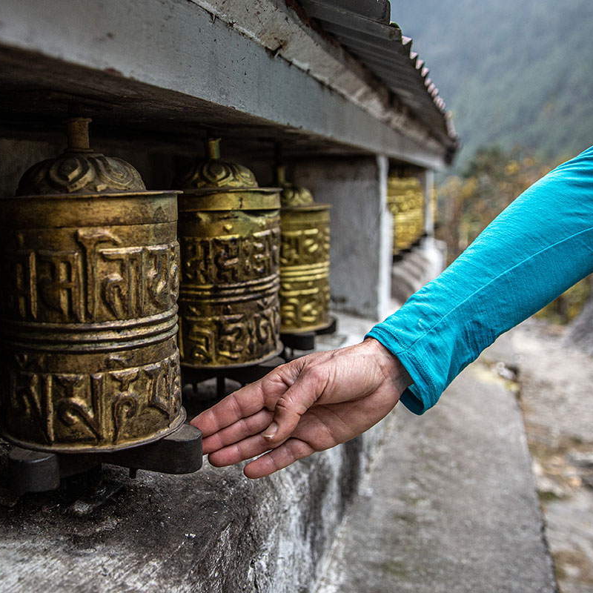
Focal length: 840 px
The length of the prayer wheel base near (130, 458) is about 17 centimeters.
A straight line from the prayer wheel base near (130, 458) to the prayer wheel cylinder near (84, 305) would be 16 centimeters long.
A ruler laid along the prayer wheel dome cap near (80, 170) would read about 10 centimeters.
